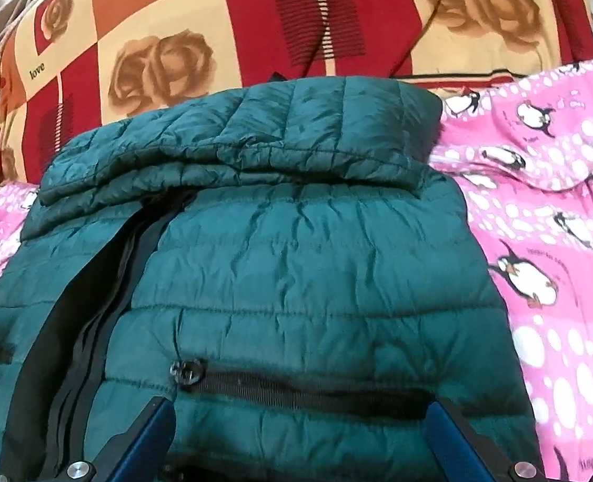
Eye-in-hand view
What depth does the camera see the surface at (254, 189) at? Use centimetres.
approximately 24.2 cm

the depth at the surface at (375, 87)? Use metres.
approximately 0.282 m

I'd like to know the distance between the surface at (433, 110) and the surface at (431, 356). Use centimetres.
approximately 26.5 cm

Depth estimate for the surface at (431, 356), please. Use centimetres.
approximately 11.6 cm

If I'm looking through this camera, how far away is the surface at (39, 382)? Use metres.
approximately 0.128 m

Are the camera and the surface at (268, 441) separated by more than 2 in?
yep

